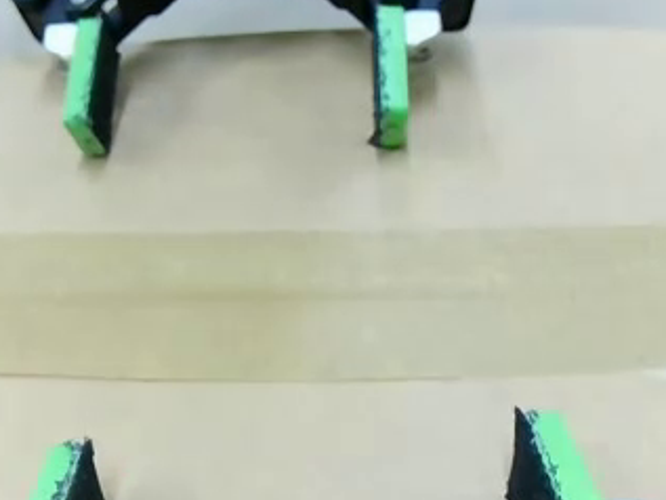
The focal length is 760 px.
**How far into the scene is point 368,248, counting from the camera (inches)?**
about 7.4 in

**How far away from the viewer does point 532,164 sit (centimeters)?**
about 20.7 cm

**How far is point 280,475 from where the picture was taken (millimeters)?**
about 147 mm

